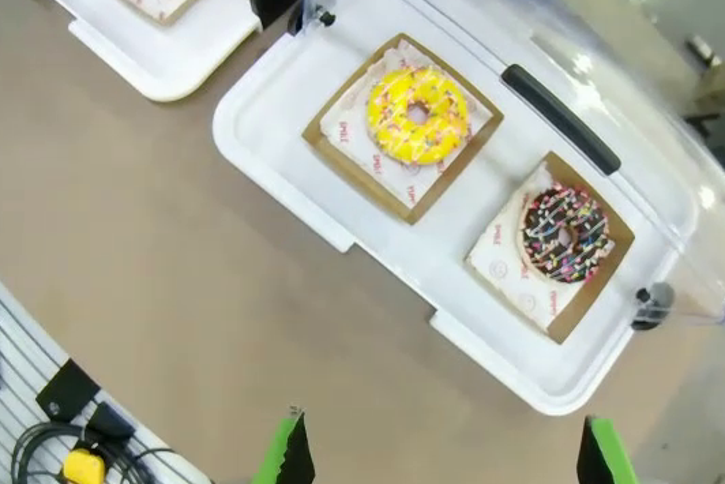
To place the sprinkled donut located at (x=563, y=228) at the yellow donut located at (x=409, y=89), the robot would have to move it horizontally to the left in the image.
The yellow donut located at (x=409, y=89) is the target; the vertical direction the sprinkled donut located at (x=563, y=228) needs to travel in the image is up.
